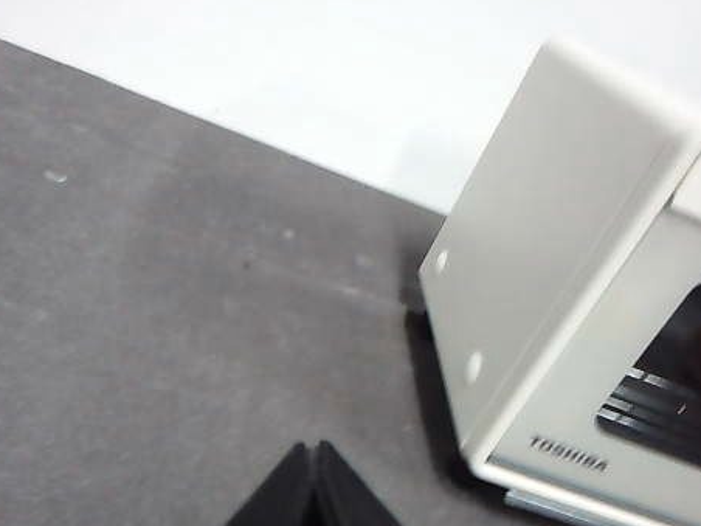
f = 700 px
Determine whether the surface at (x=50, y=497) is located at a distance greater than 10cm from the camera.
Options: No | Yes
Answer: Yes
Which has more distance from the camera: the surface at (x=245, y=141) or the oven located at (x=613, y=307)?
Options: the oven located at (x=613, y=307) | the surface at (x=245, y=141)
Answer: the surface at (x=245, y=141)
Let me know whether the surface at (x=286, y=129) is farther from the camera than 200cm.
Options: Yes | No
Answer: No
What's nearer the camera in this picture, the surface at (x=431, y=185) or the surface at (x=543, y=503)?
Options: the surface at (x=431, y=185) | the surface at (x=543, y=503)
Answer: the surface at (x=543, y=503)
